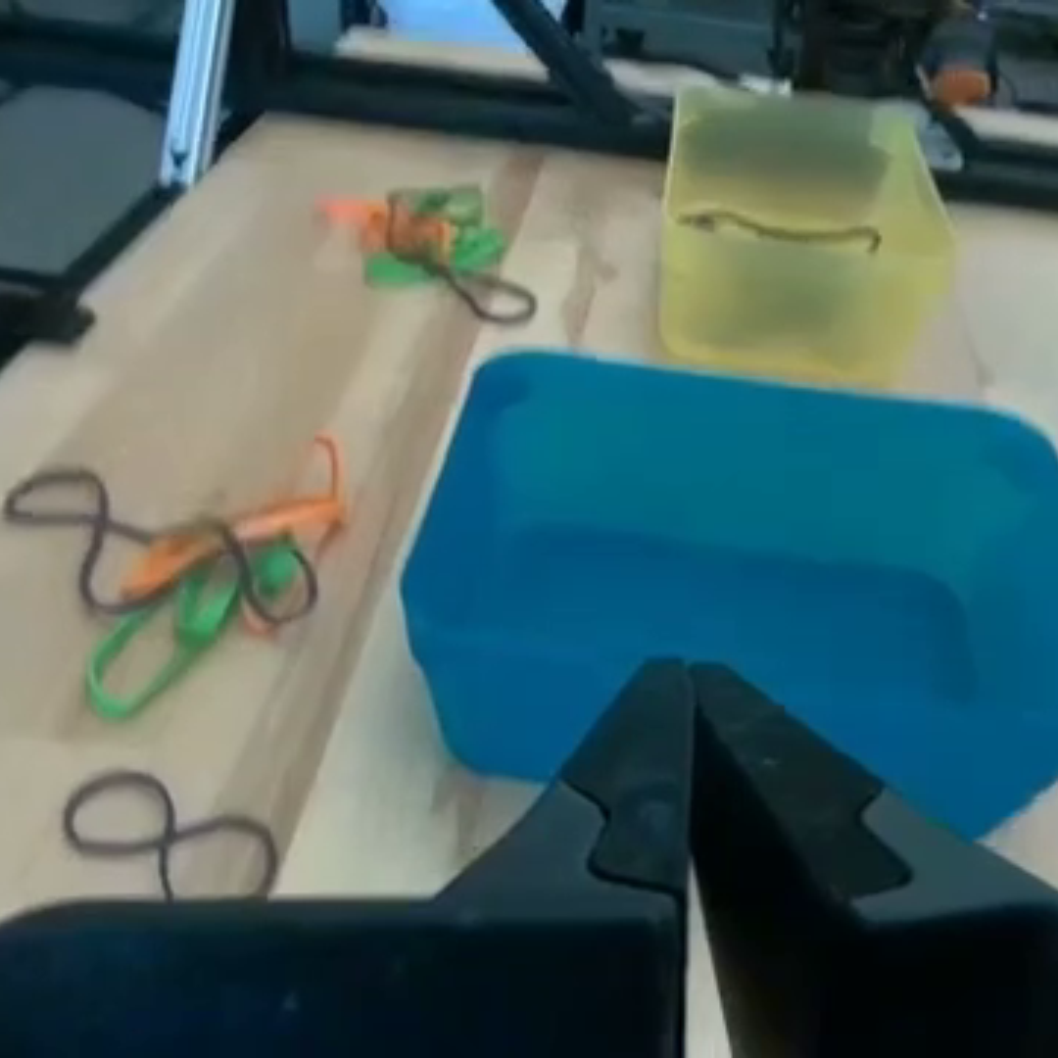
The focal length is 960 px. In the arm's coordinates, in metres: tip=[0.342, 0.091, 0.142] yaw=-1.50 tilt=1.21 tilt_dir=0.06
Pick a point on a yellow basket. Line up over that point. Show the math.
Yellow basket: pixel (789, 310)
Spot straight below the gripper: below the image
Offset right in the image ~ 0.076 m
Offset up in the image ~ 0.308 m
Image right, in the arm's axes = (cos(yaw), sin(yaw)) = (cos(-1.50), sin(-1.50)) = (0.071, -0.997)
Image up, in the arm's axes = (-sin(yaw), cos(yaw)) = (0.997, 0.071)
Move = offset right * image right + offset up * image up = 0.076 * (0.071, -0.997) + 0.308 * (0.997, 0.071) = (0.312, -0.054) m
New position = tip + move = (0.342, 0.091) + (0.312, -0.054) = (0.654, 0.037) m
Length of the move = sqrt(0.312**2 + (-0.054)**2) = 0.317 m
Lined up before the move (within 0.02 m)? 0.317 >= 0.02, so no
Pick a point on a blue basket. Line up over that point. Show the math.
Blue basket: pixel (821, 539)
Spot straight below the gripper: below the image
Offset right in the image ~ 0.074 m
Offset up in the image ~ 0.188 m
Image right, in the arm's axes = (cos(yaw), sin(yaw)) = (cos(-1.50), sin(-1.50)) = (0.071, -0.997)
Image up, in the arm's axes = (-sin(yaw), cos(yaw)) = (0.997, 0.071)
Move = offset right * image right + offset up * image up = 0.074 * (0.071, -0.997) + 0.188 * (0.997, 0.071) = (0.193, -0.060) m
New position = tip + move = (0.342, 0.091) + (0.193, -0.060) = (0.535, 0.031) m
Length of the move = sqrt(0.193**2 + (-0.060)**2) = 0.202 m
Lined up before the move (within 0.02 m)? 0.202 >= 0.02, so no
